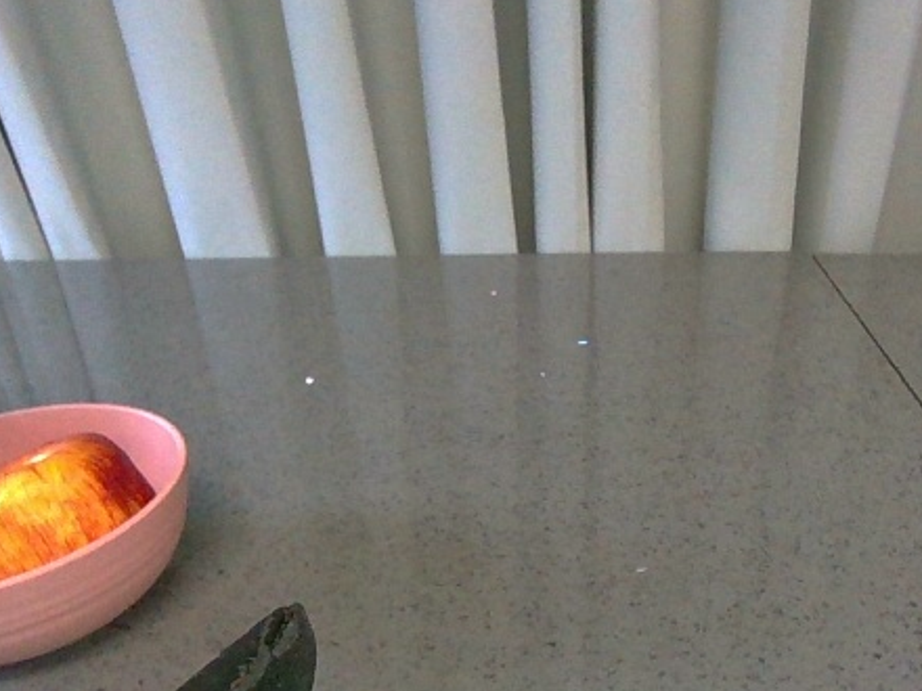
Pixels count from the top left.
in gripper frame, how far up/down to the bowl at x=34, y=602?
Down by 10.6 cm
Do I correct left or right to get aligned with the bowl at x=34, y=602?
left
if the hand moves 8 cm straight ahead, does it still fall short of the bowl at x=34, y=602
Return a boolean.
True
